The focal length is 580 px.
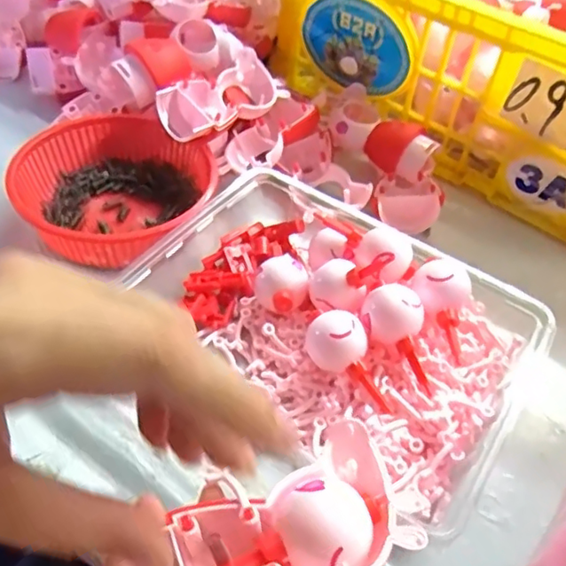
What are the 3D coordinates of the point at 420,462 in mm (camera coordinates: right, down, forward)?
(72, 94, 301)

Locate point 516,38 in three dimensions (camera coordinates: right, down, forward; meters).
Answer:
(0.163, -0.170, 0.401)

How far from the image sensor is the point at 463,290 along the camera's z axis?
1.114 ft

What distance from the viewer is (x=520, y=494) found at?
319 millimetres

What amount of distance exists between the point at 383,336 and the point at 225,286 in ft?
0.357

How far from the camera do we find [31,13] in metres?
0.568

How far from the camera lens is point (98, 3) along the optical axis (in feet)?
1.707

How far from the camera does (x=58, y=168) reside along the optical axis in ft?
1.443

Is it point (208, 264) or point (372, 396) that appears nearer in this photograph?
point (372, 396)

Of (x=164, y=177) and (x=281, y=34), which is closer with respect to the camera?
(x=164, y=177)

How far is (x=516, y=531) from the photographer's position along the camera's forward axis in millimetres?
300

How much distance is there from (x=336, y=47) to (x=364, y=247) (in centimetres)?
23.6

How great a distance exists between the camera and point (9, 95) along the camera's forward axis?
0.540 metres

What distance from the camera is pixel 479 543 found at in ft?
0.962

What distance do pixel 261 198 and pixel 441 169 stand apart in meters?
0.171

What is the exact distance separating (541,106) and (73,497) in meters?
0.402

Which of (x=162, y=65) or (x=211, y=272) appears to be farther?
(x=162, y=65)

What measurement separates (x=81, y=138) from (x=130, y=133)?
0.123 feet

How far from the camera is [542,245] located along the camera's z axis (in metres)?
0.458

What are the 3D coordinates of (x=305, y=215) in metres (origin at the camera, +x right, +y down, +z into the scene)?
(0.017, -0.051, 0.429)

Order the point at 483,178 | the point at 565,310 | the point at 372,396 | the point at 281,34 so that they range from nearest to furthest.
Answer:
the point at 372,396 < the point at 565,310 < the point at 483,178 < the point at 281,34

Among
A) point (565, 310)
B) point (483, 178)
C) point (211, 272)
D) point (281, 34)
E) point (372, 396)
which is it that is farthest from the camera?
point (281, 34)

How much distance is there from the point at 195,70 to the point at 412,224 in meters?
0.214
